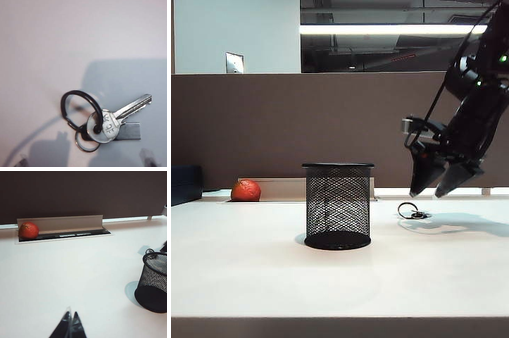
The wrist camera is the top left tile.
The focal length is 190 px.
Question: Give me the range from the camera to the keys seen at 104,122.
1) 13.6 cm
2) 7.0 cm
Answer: 1

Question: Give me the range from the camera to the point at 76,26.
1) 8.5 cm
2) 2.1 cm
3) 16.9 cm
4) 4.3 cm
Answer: 3

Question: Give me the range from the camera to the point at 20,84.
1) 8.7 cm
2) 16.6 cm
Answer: 2

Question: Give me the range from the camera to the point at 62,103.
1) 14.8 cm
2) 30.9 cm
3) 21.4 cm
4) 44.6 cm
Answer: 1

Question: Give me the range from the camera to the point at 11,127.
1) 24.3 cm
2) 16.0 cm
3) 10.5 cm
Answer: 2

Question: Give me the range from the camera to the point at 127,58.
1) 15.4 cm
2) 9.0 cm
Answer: 1

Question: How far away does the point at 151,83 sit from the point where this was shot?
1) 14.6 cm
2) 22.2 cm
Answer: 1

